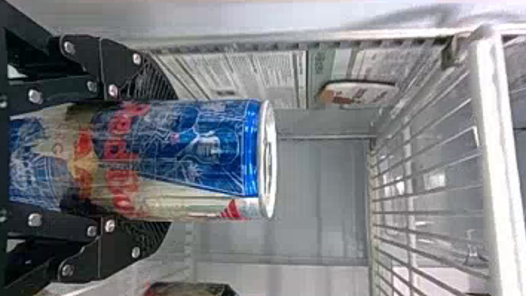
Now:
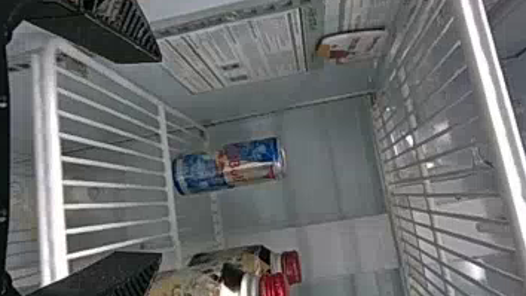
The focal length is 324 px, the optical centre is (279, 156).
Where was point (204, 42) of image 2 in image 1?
[199, 66]
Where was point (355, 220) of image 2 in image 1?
[333, 268]
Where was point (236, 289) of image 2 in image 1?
out of view
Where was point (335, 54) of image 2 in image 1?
[338, 100]
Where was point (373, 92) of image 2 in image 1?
[373, 138]
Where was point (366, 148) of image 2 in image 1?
[356, 193]
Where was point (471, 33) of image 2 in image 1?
[489, 123]
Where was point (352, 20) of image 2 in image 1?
[362, 71]
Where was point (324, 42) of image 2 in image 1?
[329, 87]
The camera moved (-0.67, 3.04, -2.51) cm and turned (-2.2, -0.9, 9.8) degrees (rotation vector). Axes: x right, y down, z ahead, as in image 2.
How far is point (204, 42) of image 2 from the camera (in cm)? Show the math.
Same point in image 1: (199, 66)
Lens distortion: small
With the camera's turn undone = (199, 66) rotated by (2.2, 0.9, -9.8) degrees = (188, 68)
Shift in y = 68 − 42 = 26 px
Pixels from centre = 68 − 156 = -88 px
Depth = (focal length × move down − pixels from centre × move ahead) ÷ shift = (324 × 3.04 − (-88) × (-2.51)) ÷ 26 = (984.96 − 220.88) ÷ 26 = 764.08 ÷ 26 = 29.4 cm
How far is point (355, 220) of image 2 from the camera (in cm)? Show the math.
Same point in image 1: (333, 268)
Lens distortion: small
With the camera's turn undone = (333, 268) rotated by (2.2, 0.9, -9.8) degrees = (355, 244)
Shift in y = 244 − 220 = 24 px
Pixels from centre = 244 − 156 = 88 px
Depth = (focal length × move down − pixels from centre × move ahead) ÷ shift = (324 × 3.04 − 88 × (-2.51)) ÷ 24 = (984.96 − (-220.88)) ÷ 24 = 1205.84 ÷ 24 = 50.2 cm
